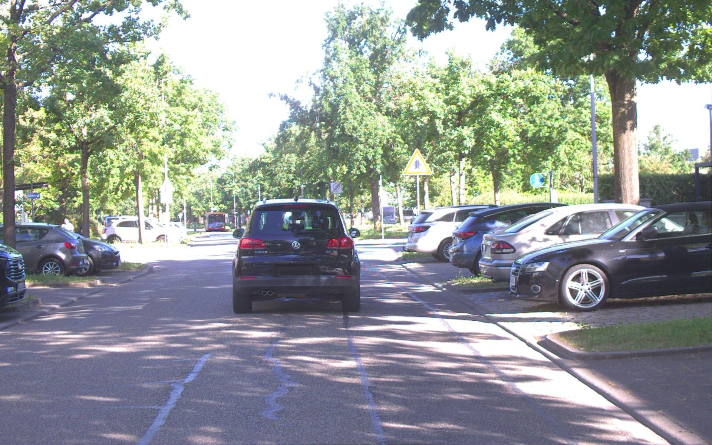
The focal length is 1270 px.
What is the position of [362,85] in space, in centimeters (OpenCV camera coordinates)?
(44, -656, 6313)

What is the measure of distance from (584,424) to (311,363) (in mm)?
3921

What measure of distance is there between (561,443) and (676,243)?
9.38m

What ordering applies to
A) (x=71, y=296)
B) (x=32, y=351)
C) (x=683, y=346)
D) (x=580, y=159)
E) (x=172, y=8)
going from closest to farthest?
(x=683, y=346)
(x=32, y=351)
(x=71, y=296)
(x=172, y=8)
(x=580, y=159)

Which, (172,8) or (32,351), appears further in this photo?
(172,8)

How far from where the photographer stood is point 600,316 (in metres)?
16.7

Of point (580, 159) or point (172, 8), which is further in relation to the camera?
point (580, 159)

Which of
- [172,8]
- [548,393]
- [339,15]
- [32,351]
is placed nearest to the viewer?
[548,393]

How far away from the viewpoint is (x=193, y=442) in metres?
8.34

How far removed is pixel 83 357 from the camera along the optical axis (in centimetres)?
1379

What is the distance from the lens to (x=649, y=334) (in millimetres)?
13040

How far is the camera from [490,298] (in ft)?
68.3

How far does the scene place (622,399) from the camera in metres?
10.0

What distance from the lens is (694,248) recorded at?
17.1 meters

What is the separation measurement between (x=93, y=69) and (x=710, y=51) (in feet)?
59.3

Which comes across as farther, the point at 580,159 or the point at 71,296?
the point at 580,159

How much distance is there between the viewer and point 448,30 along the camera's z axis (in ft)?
86.4

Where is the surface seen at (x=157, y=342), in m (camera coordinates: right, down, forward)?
(-2.33, 1.46, 15.06)

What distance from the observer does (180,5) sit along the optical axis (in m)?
30.8

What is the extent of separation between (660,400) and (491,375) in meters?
2.13

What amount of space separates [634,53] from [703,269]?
17.8 ft

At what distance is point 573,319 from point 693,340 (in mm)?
3855

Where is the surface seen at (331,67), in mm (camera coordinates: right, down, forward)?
(-1096, -7481, 63444)
